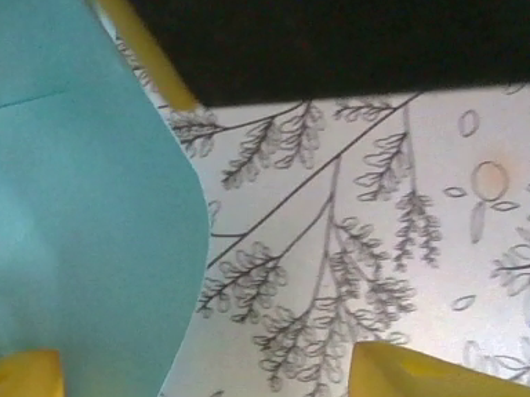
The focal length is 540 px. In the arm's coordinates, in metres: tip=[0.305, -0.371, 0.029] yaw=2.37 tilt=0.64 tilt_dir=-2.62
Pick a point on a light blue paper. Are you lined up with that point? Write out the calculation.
Light blue paper: at (43, 222)
Going straight down, the gripper lands at: (196, 362)
Error right in the image ≈ -0.029 m
Error up in the image ≈ 0.027 m
Image right, in the arm's axes = (cos(yaw), sin(yaw)) = (cos(2.37), sin(2.37)) = (-0.717, 0.697)
Image up, in the arm's axes = (-sin(yaw), cos(yaw)) = (-0.697, -0.717)
Move = error right * image right + error up * image up = -0.029 * (-0.717, 0.697) + 0.027 * (-0.697, -0.717) = (0.002, -0.040) m
Goal = tip + move = (0.305, -0.371) + (0.002, -0.040) = (0.307, -0.411) m
Length of the move = sqrt(0.002^2 + (-0.040)^2) = 0.040 m
Lined up (within 0.02 m)? 0.040 >= 0.02, so no
